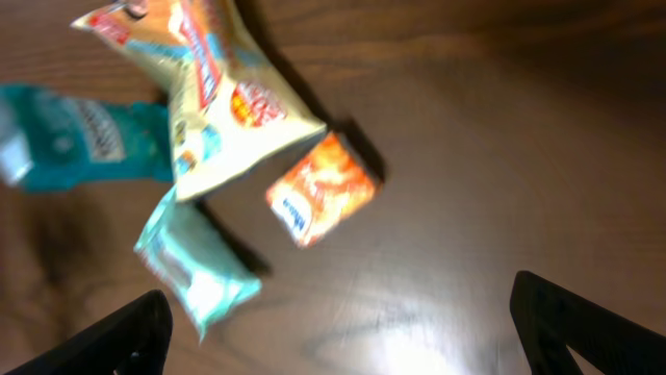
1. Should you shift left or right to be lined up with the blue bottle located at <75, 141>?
left
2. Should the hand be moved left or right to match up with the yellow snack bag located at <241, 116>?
left
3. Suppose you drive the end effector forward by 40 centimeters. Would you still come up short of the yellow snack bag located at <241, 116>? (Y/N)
N
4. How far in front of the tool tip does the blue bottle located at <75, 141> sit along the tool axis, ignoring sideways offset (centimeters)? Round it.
14 centimeters
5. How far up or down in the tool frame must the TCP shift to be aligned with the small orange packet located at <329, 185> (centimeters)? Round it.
down by 3 centimeters
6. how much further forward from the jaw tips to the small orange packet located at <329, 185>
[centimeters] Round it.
14 centimeters
